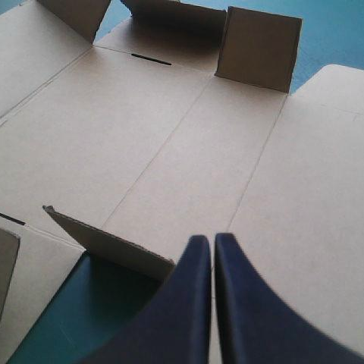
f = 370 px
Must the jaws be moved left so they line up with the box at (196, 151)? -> Yes.
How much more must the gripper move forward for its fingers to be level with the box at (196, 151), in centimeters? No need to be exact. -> 27 centimeters.
